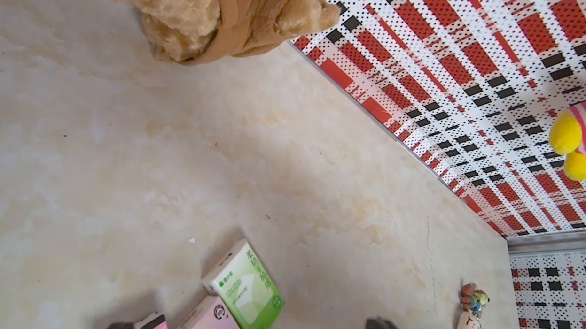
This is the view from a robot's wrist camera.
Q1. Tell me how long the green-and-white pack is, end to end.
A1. About 7.7 centimetres.

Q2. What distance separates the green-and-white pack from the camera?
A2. About 29.6 centimetres.

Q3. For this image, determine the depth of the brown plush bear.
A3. About 27.8 centimetres.

